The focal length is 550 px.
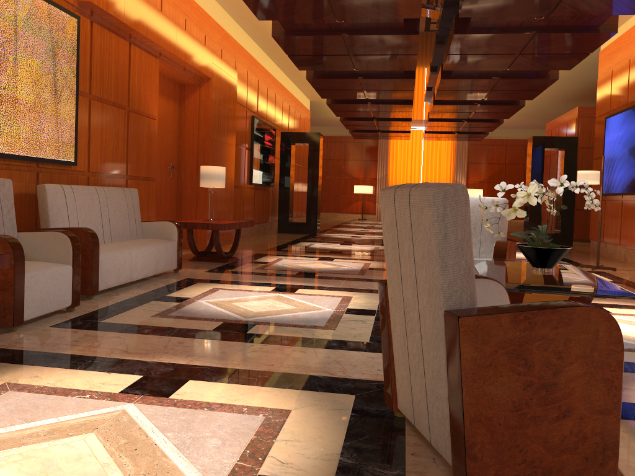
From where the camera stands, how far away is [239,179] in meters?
10.9

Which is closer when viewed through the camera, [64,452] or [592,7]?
[64,452]

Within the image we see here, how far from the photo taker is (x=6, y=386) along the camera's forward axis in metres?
2.48

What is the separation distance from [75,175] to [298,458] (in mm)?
4494

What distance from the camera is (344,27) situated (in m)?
7.94

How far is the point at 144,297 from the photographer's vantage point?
15.3ft

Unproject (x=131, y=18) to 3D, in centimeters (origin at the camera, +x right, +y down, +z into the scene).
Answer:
(-208, -221, 615)

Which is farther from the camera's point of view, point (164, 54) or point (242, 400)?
point (164, 54)

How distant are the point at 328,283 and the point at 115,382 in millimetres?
3407

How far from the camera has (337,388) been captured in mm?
2611

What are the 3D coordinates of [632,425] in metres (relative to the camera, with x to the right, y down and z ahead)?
(1.31, 0.87, 2.29)

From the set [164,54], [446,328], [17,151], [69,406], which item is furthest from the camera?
[164,54]

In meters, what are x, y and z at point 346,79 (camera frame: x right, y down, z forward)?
(0.59, -2.72, 10.96)

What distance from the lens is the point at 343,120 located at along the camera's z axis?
16.7 m

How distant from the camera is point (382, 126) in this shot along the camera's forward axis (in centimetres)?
1764

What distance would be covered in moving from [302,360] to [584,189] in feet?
6.90

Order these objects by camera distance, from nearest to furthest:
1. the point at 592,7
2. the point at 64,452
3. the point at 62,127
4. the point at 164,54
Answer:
the point at 64,452, the point at 62,127, the point at 592,7, the point at 164,54

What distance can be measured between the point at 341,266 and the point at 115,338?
4293mm

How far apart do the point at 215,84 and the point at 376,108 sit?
6.25 metres

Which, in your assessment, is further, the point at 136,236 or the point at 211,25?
the point at 211,25

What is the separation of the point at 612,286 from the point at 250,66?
9.67 meters

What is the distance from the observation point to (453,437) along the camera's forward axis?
66.2 inches

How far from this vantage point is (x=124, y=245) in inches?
204
